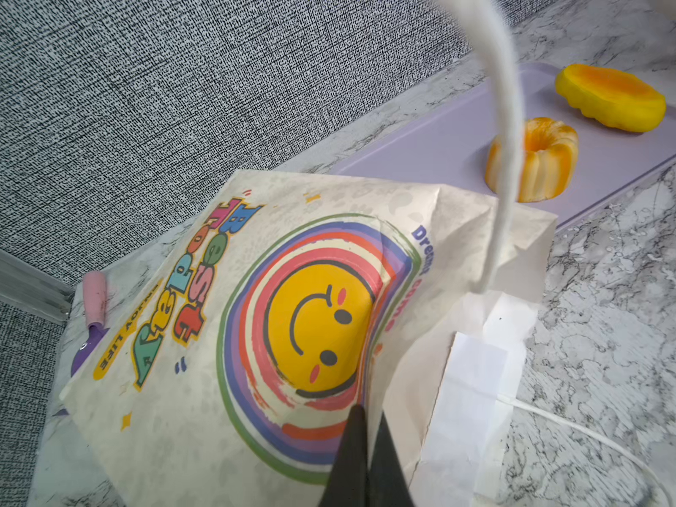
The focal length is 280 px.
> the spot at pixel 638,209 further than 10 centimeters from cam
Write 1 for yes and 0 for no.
1
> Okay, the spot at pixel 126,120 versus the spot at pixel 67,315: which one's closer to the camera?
Between the spot at pixel 67,315 and the spot at pixel 126,120, the nearer to the camera turns out to be the spot at pixel 126,120.
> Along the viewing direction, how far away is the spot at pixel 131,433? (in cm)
Measured from the camera, the spot at pixel 131,433 is 14.6 centimeters away.
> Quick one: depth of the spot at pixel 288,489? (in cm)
The z-distance from the camera to the spot at pixel 288,489 is 10.1 centimeters.
